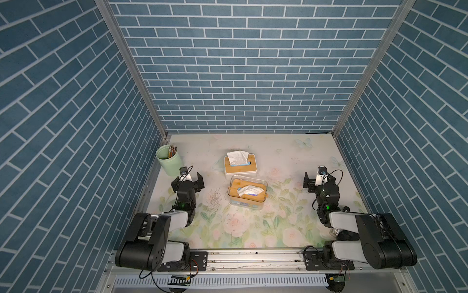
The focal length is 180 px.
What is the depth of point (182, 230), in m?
0.83
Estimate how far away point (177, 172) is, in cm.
101.7
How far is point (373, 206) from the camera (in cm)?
91.6
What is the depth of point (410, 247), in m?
0.43
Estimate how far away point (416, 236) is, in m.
0.69
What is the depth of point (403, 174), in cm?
74.3
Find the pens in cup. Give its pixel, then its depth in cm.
(171, 150), 90.6 cm
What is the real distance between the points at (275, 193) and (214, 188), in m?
0.33
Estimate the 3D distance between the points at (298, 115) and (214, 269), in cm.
95.0
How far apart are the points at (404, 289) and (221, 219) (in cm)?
78.3
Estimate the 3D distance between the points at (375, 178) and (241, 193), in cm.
67.6
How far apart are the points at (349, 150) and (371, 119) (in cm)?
25.1
